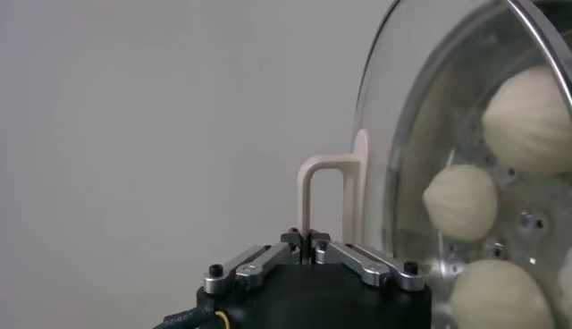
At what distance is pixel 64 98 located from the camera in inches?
21.06

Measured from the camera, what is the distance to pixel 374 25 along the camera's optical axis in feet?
1.653

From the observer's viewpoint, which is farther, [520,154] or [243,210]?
[243,210]

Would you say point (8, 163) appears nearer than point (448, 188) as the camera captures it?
No

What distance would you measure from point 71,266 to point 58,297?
7.9cm

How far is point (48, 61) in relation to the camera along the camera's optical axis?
1.712 feet

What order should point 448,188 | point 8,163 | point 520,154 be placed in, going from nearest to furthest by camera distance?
point 520,154
point 448,188
point 8,163

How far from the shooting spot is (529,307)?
7.93 inches

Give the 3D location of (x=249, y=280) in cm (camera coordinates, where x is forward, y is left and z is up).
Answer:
(15.4, 2.1, -5.9)

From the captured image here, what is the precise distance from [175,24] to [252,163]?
0.277 metres

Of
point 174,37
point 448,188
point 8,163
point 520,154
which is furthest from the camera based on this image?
point 8,163

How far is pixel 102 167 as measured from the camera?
0.558 meters

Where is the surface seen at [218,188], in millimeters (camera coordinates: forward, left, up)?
(562, 135, -40)

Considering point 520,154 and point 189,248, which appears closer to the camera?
point 520,154

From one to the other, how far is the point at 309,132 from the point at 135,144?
0.328 meters

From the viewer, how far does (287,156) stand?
549 mm

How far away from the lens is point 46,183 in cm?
56.3

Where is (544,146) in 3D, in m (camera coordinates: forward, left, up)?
(0.193, -0.170, 0.014)

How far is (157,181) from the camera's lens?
562mm

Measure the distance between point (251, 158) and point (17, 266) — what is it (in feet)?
1.742

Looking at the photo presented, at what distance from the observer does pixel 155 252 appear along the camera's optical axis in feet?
1.928

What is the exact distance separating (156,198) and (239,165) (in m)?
0.175

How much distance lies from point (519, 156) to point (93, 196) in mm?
658
